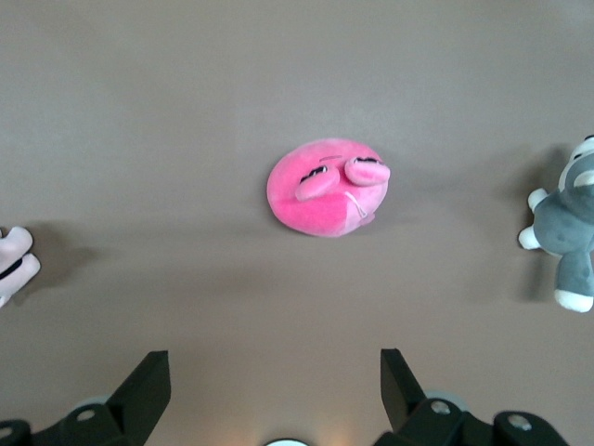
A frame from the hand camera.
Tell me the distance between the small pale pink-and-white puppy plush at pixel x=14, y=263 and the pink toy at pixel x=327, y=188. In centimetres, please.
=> About 55.3 cm.
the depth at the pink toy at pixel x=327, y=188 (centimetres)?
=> About 50.0 cm.
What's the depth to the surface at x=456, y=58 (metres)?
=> About 0.613 m.
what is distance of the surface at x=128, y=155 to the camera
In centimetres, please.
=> About 62.9 cm.
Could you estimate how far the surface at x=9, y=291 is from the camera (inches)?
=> About 24.4 in.
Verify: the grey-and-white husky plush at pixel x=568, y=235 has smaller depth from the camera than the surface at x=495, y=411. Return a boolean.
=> True
